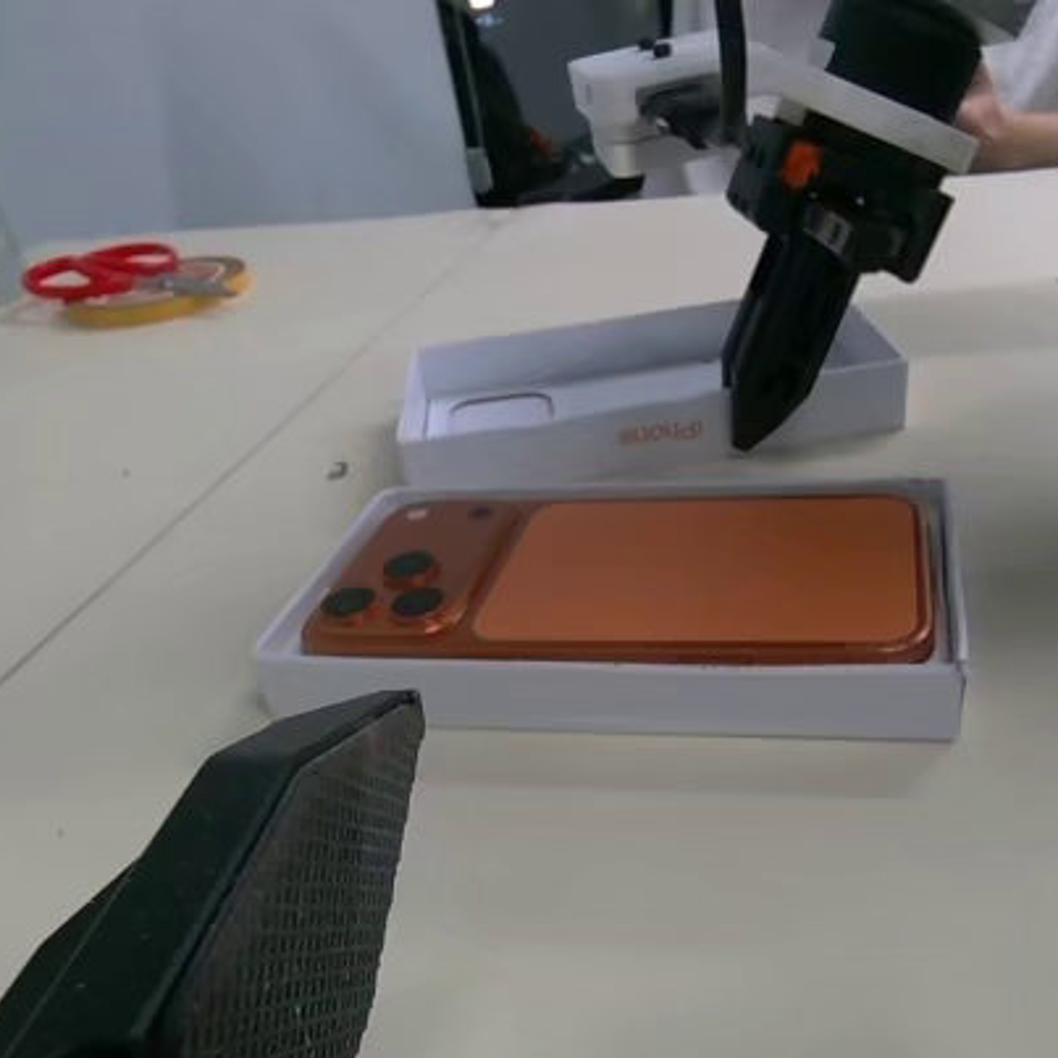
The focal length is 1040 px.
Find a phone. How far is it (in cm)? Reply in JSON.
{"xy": [862, 602], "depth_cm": 25.0}
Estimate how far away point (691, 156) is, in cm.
31.4
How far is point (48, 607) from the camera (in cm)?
33.9
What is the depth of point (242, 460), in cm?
42.1
